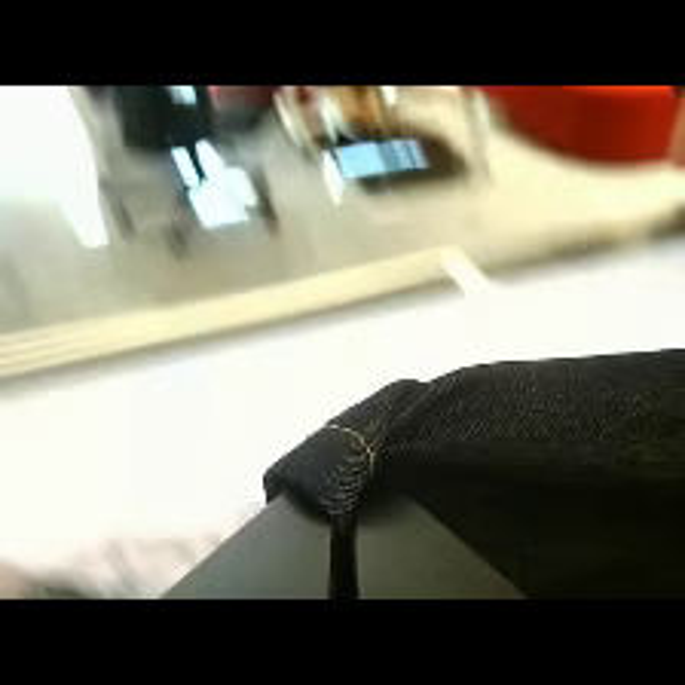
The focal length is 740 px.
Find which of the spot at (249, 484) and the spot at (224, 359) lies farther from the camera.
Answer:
the spot at (224, 359)
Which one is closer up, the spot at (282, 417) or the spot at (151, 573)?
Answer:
the spot at (151, 573)
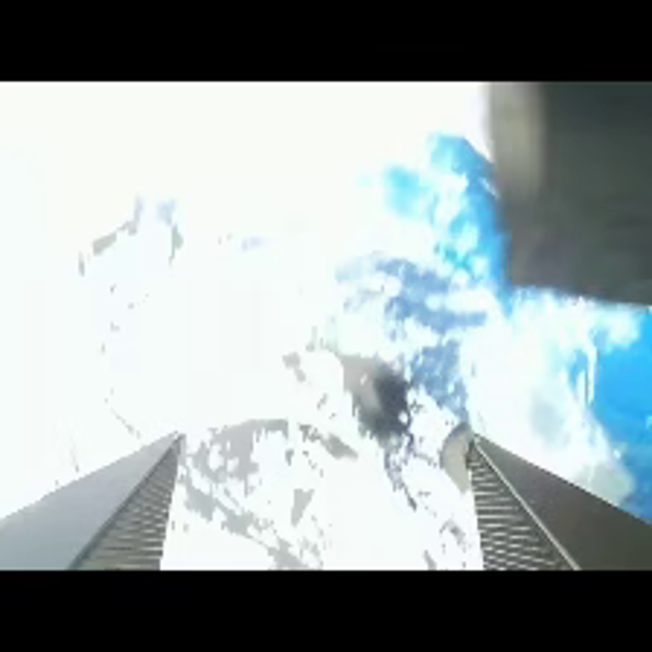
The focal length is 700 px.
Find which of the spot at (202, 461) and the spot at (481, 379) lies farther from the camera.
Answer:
the spot at (481, 379)
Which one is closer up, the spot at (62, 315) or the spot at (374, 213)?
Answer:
the spot at (62, 315)
